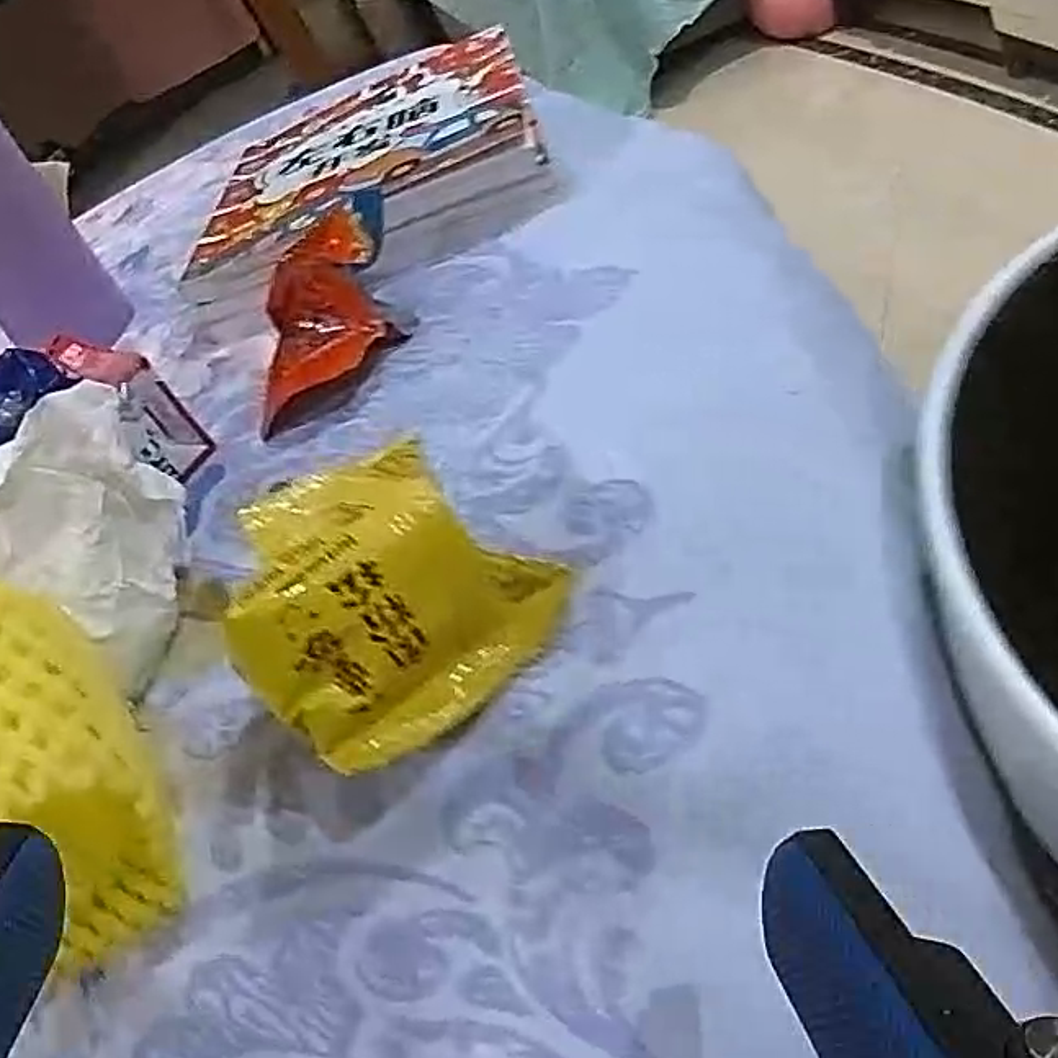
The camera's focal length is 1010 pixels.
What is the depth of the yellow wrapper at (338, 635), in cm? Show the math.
Actual size ≈ 5.1 cm
Endpoints: (266, 708), (458, 517)
Size in pixels = √((458 - 266)² + (708 - 517)²) = 271 px
Depth = focal length × actual size / size in pixels = 1010 × 5.1 / 271 = 19.0 cm
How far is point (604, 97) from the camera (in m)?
1.64
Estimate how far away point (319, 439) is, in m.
0.32
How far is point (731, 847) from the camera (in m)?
0.16
